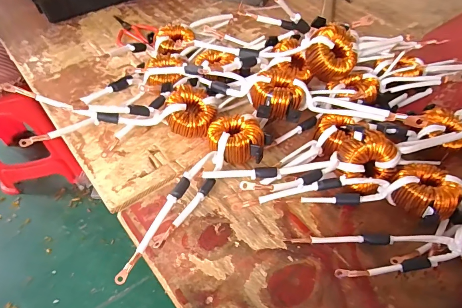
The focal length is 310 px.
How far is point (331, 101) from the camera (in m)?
0.446
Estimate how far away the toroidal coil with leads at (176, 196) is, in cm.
41.5
